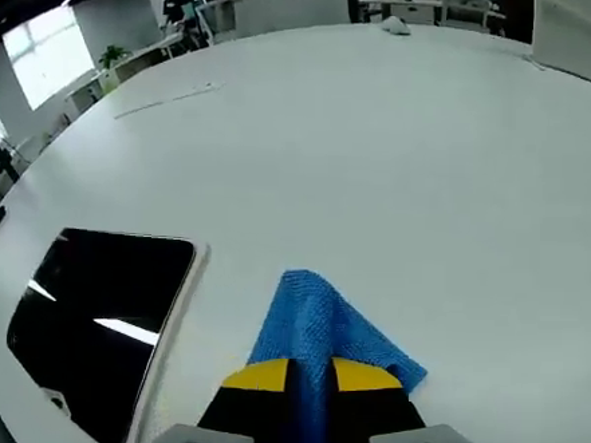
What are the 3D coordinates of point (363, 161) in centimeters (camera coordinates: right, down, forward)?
(5.7, -5.1, 22.7)

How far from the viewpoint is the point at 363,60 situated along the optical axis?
444 mm

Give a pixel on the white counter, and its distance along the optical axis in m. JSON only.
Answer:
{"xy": [414, 150], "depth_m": 0.229}

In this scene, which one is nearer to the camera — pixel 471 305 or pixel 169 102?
pixel 471 305

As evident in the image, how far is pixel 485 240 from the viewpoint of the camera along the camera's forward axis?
0.154m

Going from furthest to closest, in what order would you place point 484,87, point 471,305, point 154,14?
point 154,14, point 484,87, point 471,305

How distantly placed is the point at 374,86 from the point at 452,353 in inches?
13.49

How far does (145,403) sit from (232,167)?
206mm

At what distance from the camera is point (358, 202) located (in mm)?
195

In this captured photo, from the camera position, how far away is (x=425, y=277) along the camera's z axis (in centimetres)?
14.6

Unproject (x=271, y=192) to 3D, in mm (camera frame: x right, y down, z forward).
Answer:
(-19, -23, 219)

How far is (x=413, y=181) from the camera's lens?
0.202 metres

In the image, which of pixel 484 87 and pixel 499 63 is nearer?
pixel 484 87

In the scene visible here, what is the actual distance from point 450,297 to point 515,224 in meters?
0.086

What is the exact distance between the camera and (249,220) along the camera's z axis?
0.663 feet

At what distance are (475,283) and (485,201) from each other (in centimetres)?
7.5

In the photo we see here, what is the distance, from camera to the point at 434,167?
0.210 m

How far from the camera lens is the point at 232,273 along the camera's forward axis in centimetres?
17.2
